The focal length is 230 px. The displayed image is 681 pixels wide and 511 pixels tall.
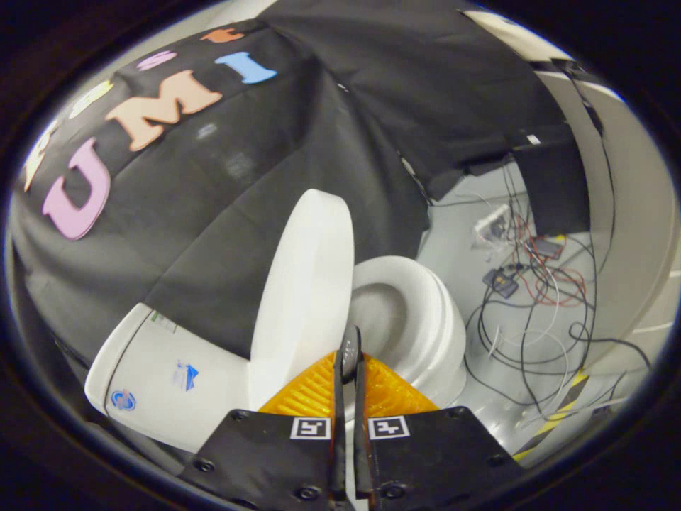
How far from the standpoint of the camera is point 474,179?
0.925 metres

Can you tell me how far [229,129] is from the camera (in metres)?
0.581

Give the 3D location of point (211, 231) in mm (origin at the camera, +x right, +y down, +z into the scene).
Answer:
(-383, -86, 610)

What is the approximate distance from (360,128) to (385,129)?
0.447 ft

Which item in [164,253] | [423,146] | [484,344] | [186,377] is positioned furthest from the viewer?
[423,146]

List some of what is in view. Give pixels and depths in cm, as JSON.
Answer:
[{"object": "black cloth wall", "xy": [210, 234], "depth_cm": 60.9}]

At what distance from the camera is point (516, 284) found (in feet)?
1.589

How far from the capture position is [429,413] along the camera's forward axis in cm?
5.8

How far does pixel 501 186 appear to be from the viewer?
0.770 m

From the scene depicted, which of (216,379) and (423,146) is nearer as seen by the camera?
(216,379)

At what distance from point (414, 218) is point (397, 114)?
1.808 feet

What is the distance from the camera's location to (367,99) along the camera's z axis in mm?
775

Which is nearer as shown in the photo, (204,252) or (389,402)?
(389,402)

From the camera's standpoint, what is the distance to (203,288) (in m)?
0.604

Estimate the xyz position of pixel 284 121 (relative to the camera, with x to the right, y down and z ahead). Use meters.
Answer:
(-0.206, -0.562, 0.694)

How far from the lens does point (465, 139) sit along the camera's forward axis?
75.6 centimetres

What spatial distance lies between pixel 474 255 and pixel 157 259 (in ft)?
3.233

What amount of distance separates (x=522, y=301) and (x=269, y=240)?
764 millimetres
